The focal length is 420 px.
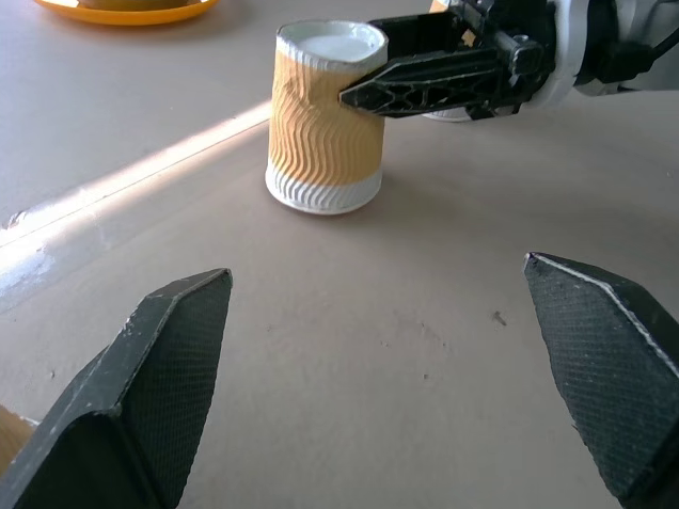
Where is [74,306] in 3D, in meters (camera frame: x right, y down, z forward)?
(-0.112, 0.022, 0.177)

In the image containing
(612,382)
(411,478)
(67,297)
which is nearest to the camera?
(612,382)

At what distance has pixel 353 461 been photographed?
0.146 m

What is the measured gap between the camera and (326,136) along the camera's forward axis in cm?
21.3

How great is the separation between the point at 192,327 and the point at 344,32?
18.6 cm

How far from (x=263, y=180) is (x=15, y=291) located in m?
0.133

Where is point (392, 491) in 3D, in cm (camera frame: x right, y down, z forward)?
(1.8, 8.0, 14.0)

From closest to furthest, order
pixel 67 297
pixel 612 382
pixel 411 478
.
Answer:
pixel 612 382, pixel 411 478, pixel 67 297

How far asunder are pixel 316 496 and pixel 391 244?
0.127 m

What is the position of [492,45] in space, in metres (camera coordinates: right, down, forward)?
(0.070, -0.096, 0.191)

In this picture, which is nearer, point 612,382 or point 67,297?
point 612,382

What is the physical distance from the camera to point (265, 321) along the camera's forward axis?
7.18 inches

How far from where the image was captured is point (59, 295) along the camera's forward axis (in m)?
0.180

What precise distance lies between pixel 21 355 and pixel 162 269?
0.063 m

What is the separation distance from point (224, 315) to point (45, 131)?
9.78 inches

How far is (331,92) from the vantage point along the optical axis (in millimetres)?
197

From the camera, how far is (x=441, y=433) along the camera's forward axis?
0.511ft

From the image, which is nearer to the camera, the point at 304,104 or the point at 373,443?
the point at 373,443

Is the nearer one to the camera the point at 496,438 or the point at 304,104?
the point at 496,438

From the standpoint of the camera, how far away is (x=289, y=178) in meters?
0.230

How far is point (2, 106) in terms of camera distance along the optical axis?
0.277 meters

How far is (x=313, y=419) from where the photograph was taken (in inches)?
6.08

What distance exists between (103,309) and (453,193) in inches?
7.88
